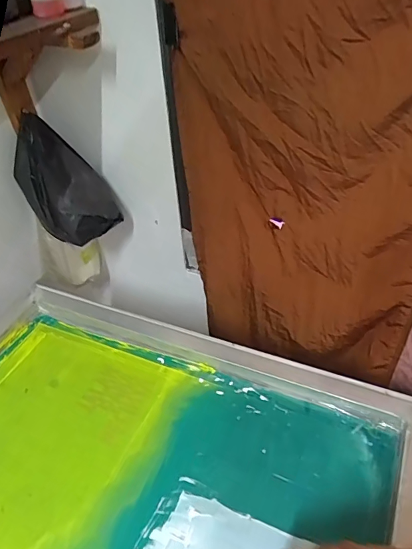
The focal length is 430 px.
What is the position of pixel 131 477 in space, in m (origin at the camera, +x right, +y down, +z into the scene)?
(-0.090, 0.246, 0.518)

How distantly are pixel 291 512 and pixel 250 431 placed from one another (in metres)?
0.106

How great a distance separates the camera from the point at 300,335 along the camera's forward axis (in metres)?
0.783

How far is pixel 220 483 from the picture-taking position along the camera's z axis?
1.656ft

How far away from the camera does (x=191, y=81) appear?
63.4cm

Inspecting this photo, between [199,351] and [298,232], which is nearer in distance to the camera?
[199,351]

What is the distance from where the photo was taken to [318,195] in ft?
2.094

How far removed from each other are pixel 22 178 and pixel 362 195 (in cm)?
60.8

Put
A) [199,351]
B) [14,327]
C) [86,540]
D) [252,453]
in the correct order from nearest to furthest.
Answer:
[86,540] < [252,453] < [199,351] < [14,327]

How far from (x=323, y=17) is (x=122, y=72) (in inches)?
13.87

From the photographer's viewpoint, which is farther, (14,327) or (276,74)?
(14,327)

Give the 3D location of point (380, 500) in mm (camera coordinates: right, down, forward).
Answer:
(195, 253, 479)

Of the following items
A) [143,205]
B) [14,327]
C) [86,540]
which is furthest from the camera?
[143,205]

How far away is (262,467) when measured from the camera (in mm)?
513

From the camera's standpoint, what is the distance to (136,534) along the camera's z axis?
47.2 centimetres

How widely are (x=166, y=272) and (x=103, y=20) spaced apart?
0.498 meters

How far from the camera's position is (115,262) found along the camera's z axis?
1010mm

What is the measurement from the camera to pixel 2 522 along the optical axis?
1.617 feet

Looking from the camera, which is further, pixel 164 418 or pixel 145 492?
pixel 164 418

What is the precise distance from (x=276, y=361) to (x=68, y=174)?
49.7 cm

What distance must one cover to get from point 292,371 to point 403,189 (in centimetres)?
27.9

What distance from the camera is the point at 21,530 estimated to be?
48.5 centimetres

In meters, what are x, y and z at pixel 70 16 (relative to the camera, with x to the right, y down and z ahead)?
(-0.194, -0.370, 0.614)
